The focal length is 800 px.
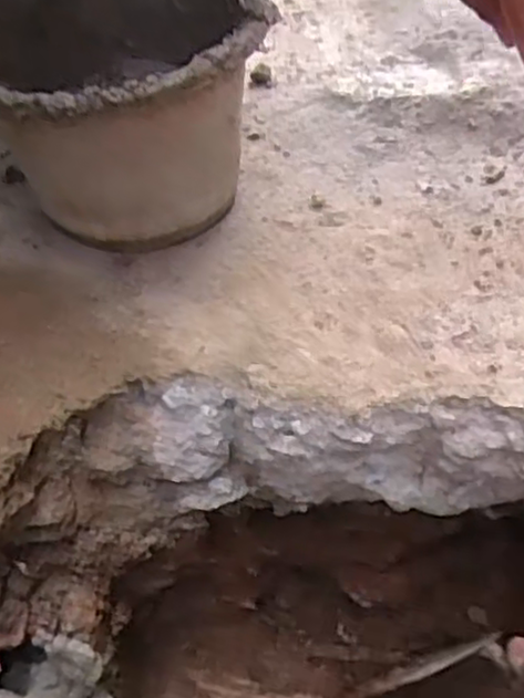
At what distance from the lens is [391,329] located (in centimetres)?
54.4

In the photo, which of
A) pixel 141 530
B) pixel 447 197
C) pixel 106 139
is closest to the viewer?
pixel 106 139

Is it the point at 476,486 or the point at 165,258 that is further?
the point at 165,258

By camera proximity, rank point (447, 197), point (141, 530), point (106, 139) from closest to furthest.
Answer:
point (106, 139)
point (141, 530)
point (447, 197)

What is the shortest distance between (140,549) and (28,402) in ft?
0.443

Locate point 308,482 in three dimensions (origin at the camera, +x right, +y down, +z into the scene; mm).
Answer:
(32, 91, 549)

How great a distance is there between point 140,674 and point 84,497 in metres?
0.194

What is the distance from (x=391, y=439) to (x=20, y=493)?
0.236 m

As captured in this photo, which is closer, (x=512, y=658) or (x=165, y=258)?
(x=512, y=658)

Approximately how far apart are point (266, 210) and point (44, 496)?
0.932 ft

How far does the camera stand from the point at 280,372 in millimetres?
526

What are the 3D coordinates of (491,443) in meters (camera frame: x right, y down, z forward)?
(0.145, 0.059, 0.508)

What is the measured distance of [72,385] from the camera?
0.530 meters

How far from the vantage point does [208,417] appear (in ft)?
1.761

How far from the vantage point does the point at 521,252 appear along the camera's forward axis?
599mm

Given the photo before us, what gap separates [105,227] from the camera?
23.72 inches

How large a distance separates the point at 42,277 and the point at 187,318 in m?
0.120

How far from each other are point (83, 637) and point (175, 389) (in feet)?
0.614

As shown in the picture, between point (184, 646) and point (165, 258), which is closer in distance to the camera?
point (165, 258)

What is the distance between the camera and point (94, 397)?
52.5cm

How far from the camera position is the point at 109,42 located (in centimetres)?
67.4

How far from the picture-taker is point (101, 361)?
542 mm

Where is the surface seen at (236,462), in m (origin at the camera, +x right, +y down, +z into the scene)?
(-0.017, 0.078, 0.555)
